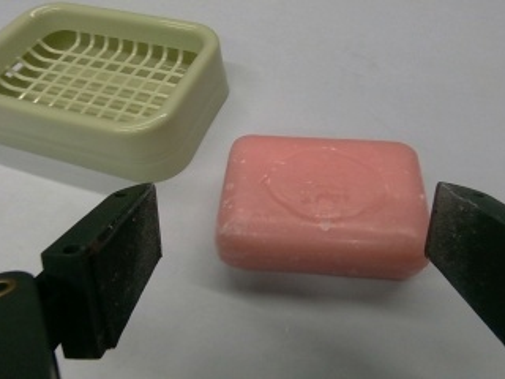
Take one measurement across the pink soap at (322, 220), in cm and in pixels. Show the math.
Physical size ≈ 5.2 cm
Edges: (320, 272), (326, 139)
Apparent size = √((326 − 320)² + (272 − 139)²) = 133 px
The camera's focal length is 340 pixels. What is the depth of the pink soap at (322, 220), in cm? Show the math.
Depth = focal length × physical size / apparent size = 340 × 5.2 / 133 = 13.3 cm
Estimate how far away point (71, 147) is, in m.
0.161
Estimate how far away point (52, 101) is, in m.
0.178
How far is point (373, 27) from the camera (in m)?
0.235
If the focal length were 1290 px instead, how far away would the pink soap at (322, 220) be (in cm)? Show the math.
Depth = focal length × physical size / apparent size = 1290 × 5.2 / 133 = 50.4 cm
